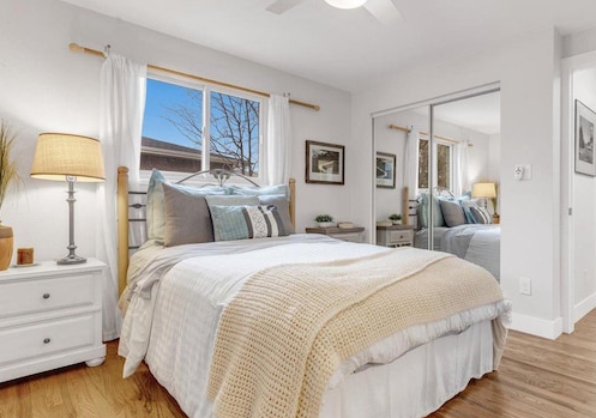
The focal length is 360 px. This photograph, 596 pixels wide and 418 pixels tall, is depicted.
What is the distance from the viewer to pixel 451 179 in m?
3.68

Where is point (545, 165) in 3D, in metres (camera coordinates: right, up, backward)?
(1.93, 0.34, -2.72)

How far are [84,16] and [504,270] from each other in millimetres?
3827

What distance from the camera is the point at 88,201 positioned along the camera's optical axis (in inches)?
113

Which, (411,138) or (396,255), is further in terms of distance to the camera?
(411,138)

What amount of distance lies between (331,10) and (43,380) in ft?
9.98

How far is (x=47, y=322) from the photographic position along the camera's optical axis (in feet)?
7.43

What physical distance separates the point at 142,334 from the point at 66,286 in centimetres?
59

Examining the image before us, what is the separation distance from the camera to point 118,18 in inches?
119

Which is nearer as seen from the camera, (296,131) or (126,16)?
(126,16)

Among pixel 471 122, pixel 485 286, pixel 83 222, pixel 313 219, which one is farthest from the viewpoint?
pixel 313 219

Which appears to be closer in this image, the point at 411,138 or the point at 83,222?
the point at 83,222

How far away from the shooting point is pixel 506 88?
119 inches

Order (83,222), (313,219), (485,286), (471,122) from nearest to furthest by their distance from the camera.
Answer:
(485,286)
(83,222)
(471,122)
(313,219)

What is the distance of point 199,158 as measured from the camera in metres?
3.46

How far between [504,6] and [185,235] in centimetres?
273

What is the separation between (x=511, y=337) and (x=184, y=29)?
359 cm

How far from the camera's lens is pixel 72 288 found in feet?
7.71

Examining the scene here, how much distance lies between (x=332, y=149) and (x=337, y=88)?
28.6 inches

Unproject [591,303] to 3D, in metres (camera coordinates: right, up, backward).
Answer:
(2.90, -0.93, -3.31)

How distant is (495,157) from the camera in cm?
317

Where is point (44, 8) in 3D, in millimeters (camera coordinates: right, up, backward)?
(-1713, 1358, -2761)

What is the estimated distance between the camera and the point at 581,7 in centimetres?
249
